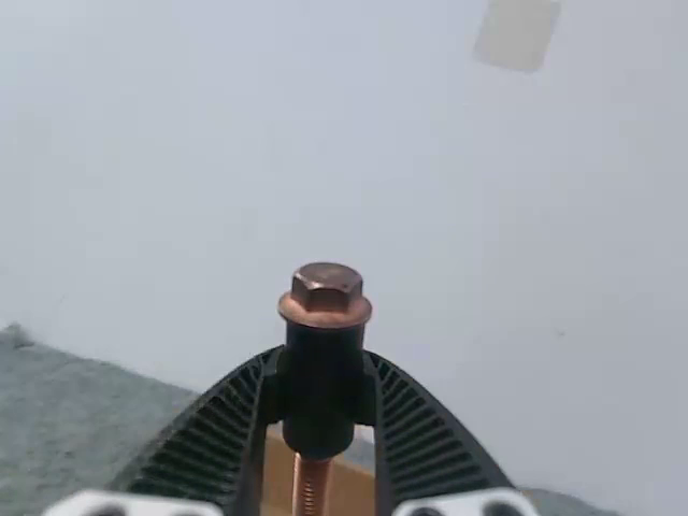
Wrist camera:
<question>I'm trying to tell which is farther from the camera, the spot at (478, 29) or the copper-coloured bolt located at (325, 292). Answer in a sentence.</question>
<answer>Ranking the spot at (478, 29) and the copper-coloured bolt located at (325, 292) by depth, the farther comes out as the spot at (478, 29).</answer>
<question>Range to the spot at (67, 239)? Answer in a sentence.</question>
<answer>The distance from the camera to the spot at (67, 239) comes out to 53.7 centimetres.</answer>
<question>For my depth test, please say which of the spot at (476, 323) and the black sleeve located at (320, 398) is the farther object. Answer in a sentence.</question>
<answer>Ranking the spot at (476, 323) and the black sleeve located at (320, 398) by depth, the farther comes out as the spot at (476, 323).</answer>
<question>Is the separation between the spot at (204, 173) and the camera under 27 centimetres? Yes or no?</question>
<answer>no</answer>
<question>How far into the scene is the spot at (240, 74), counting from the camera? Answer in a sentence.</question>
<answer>From where the picture was taken, the spot at (240, 74) is about 49.8 centimetres away.</answer>
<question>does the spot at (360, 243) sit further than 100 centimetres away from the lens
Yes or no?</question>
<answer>no</answer>
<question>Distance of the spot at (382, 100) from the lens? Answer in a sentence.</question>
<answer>The distance between the lens and the spot at (382, 100) is 47.6 centimetres.</answer>
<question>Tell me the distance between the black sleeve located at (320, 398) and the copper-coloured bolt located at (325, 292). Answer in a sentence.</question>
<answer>The distance separating the black sleeve located at (320, 398) and the copper-coloured bolt located at (325, 292) is roughly 2.6 centimetres.</answer>
